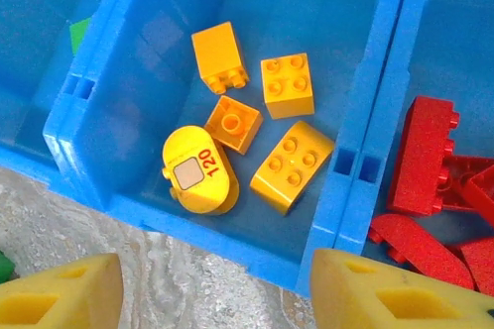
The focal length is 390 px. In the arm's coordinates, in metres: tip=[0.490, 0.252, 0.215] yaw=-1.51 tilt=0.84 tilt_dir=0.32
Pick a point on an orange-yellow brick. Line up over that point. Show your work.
Orange-yellow brick: at (289, 167)
Spot straight below the gripper: (282, 267)
Gap right in the image ≈ 0.006 m
Gap up in the image ≈ 0.064 m
Image right, in the arm's axes = (cos(yaw), sin(yaw)) = (cos(-1.51), sin(-1.51)) = (0.061, -0.998)
Image up, in the arm's axes = (-sin(yaw), cos(yaw)) = (0.998, 0.061)
Move = gap right × image right + gap up × image up = 0.006 × (0.061, -0.998) + 0.064 × (0.998, 0.061) = (0.064, -0.002) m
Target = tip + move = (0.490, 0.252) + (0.064, -0.002) = (0.554, 0.250) m
Distance to move = √(0.064² + (-0.002)²) = 0.064 m
Already lined up (within 0.02 m)? 0.064 ≥ 0.02, so no
